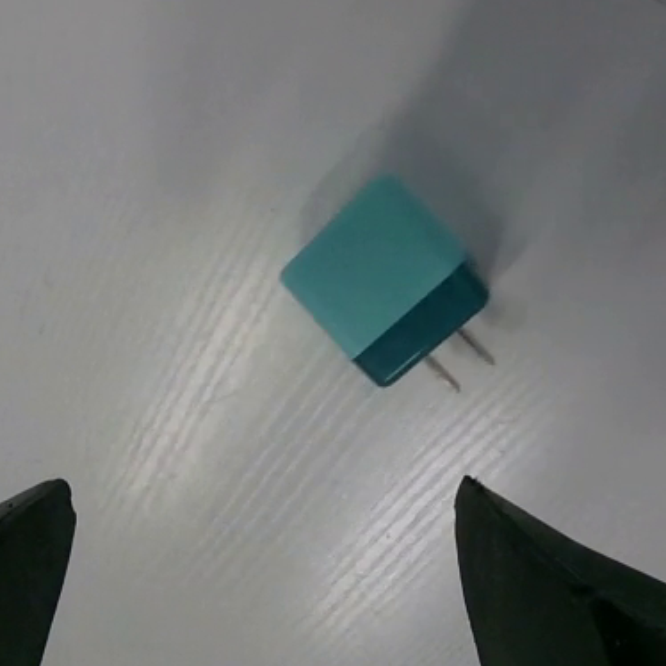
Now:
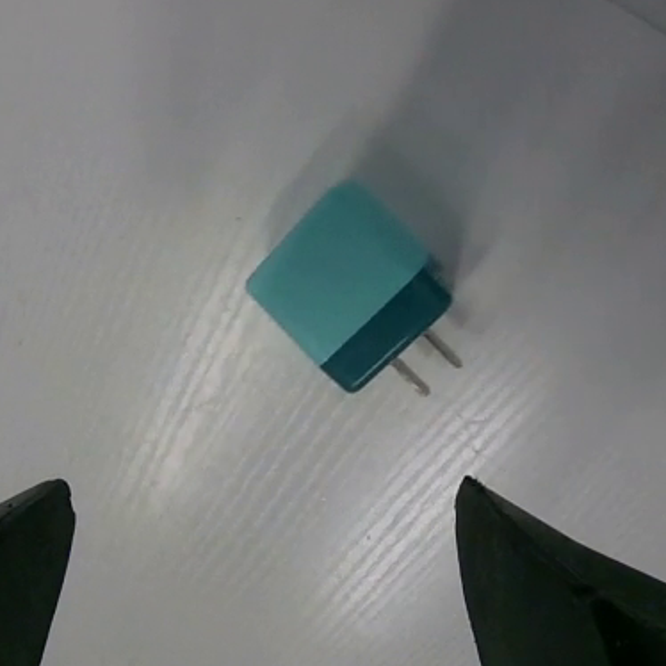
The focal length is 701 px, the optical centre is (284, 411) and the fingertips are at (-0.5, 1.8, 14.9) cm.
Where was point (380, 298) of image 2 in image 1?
[417, 293]
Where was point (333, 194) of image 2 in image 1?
[371, 189]
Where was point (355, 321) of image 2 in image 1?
[390, 315]
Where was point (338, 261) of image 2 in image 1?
[377, 254]
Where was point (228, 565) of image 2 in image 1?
[243, 561]
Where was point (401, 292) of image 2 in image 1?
[439, 288]
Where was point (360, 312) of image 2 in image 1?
[396, 306]
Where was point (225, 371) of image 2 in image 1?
[250, 363]
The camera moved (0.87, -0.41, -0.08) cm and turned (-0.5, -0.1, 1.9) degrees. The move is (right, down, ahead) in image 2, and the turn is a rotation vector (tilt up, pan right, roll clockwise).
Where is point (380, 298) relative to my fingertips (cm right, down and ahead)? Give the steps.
In image 1: (417, 293)
Lens distortion: small
Corrected for the turn = (417, 293) rotated by (0.5, 0.1, -1.9) degrees = (414, 282)
Parallax in x = 414 - 380 = 34 px
Pixels from centre = 414 - 284 = 130 px
Depth = (focal length * move right - pixels from centre * move ahead) / parallax = (701 * 0.87 - 130 * (-0.08)) / 34 = (609.87 - (-10.4)) / 34 = 620.27 / 34 = 18.2 cm
Right of the camera = (x - centre x) * depth / focal length = (380 - 284) * 18.2 / 701 = 2.5 cm
Down from the camera = (y - centre y) * depth / focal length = (298 - 411) * 18.2 / 701 = -2.9 cm
From the fingertips = (right, down, depth) - fingertips = (2.5, -2.9, 18.2) - (-0.5, 1.8, 14.9) = (3.0, -4.7, 3.3) cm
Is that point where the fingertips would close? no
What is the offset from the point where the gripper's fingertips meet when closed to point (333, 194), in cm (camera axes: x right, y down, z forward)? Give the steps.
In image 1: (371, 189)
Lens distortion: small
Corrected for the turn = (371, 189) rotated by (0.5, 0.1, -1.9) degrees = (365, 179)
Parallax in x = 365 - 333 = 32 px
Pixels from centre = 365 - 284 = 81 px
Depth = (focal length * move right - pixels from centre * move ahead) / parallax = (701 * 0.87 - 81 * (-0.08)) / 32 = (609.87 - (-6.48)) / 32 = 616.35 / 32 = 19.3 cm
Right of the camera = (x - centre x) * depth / focal length = (333 - 284) * 19.3 / 701 = 1.3 cm
Down from the camera = (y - centre y) * depth / focal length = (194 - 411) * 19.3 / 701 = -6.0 cm
From the fingertips = (right, down, depth) - fingertips = (1.3, -6.0, 19.3) - (-0.5, 1.8, 14.9) = (1.8, -7.8, 4.4) cm
Is that point where the fingertips would close? no
